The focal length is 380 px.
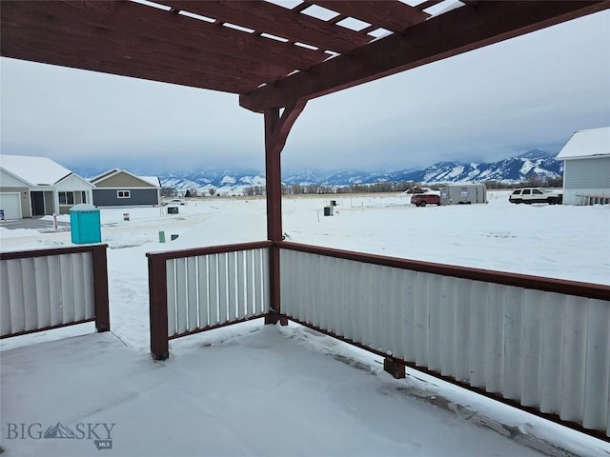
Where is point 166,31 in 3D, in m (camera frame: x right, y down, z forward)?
(-0.89, -1.26, 2.41)

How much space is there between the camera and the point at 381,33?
2590 mm

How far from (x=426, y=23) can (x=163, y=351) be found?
10.0ft

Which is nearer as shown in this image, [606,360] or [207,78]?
[606,360]

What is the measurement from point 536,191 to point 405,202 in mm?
10497

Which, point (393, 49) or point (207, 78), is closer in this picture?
point (393, 49)

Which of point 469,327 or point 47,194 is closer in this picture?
point 469,327

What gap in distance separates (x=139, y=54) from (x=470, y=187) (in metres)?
28.1

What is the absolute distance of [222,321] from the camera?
11.6 feet

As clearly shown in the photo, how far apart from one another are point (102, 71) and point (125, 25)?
93cm

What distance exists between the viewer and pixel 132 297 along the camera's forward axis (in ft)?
16.6

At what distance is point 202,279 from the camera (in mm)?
3408

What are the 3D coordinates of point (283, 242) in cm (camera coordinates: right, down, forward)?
(-22, 14, 385)

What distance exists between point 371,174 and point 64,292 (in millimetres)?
50586

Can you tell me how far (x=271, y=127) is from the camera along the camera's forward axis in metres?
3.83

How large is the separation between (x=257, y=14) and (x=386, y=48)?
904 mm

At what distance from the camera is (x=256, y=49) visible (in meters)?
2.80

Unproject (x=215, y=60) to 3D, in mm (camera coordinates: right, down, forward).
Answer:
(-700, -1322, 2965)

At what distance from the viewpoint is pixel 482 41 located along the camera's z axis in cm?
208

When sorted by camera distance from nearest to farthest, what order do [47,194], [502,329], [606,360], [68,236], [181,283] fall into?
[606,360] → [502,329] → [181,283] → [68,236] → [47,194]

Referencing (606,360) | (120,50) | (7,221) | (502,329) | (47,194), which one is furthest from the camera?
(47,194)

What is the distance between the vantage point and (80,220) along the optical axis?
9281 millimetres

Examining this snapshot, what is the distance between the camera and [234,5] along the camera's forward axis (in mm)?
2084
